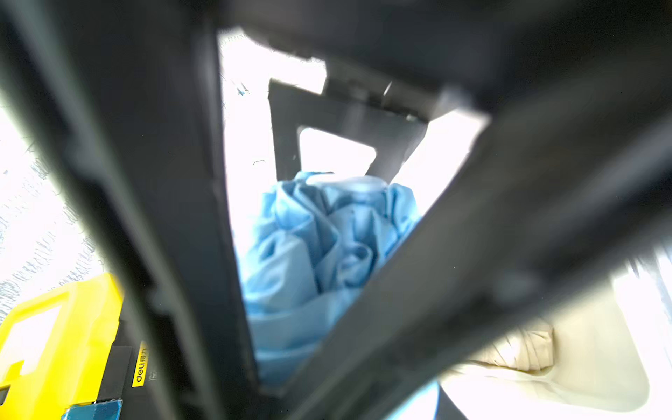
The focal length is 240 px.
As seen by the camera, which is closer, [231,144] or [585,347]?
[585,347]

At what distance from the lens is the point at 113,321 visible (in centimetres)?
31.8

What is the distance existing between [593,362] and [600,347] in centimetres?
1.3

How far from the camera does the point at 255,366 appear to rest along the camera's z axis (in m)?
0.039

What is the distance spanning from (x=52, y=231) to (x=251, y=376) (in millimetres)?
591

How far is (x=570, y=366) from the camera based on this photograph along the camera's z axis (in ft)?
0.672

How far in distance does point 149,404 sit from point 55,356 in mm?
138

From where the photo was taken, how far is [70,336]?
28.4 cm

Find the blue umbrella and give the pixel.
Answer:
(320,254)

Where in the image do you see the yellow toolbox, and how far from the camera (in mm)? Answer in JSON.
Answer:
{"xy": [72, 327], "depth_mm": 289}

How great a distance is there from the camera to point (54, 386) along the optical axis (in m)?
0.258

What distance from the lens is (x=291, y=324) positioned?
57 mm

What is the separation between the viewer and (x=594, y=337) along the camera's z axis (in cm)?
19.9

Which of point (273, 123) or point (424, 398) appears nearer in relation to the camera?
point (424, 398)

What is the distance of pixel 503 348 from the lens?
22.5cm

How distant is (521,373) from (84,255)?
0.679 m

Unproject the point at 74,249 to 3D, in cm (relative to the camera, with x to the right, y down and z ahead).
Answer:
(-46.7, 7.6, 42.7)

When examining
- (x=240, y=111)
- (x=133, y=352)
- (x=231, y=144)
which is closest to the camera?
(x=133, y=352)

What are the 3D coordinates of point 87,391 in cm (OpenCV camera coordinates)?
(-28.2, 20.3, 27.2)
